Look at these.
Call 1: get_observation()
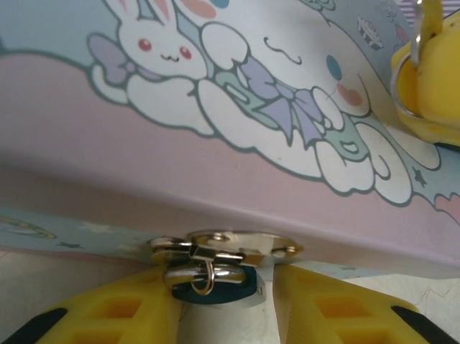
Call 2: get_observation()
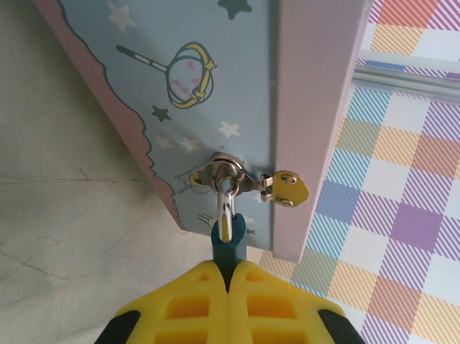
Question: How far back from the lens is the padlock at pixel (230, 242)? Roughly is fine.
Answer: About 9 centimetres.

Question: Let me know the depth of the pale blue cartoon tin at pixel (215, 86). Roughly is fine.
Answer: About 7 centimetres.

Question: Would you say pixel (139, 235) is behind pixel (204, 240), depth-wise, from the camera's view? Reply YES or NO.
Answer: NO.

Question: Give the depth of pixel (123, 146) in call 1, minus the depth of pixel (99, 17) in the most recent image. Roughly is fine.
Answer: -3 centimetres.

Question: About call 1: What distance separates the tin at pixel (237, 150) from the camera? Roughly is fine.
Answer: About 4 centimetres.

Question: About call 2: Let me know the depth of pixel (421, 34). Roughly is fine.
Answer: About 57 centimetres.

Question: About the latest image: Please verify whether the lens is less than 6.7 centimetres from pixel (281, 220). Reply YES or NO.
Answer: NO.

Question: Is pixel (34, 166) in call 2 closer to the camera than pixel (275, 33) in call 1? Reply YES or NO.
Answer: NO.

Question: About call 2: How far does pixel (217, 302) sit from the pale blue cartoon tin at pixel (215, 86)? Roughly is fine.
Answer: About 5 centimetres.

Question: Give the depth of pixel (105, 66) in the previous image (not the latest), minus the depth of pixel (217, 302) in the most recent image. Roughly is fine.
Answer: -3 centimetres.

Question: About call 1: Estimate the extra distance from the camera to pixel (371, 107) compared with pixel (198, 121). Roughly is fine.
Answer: About 3 centimetres.

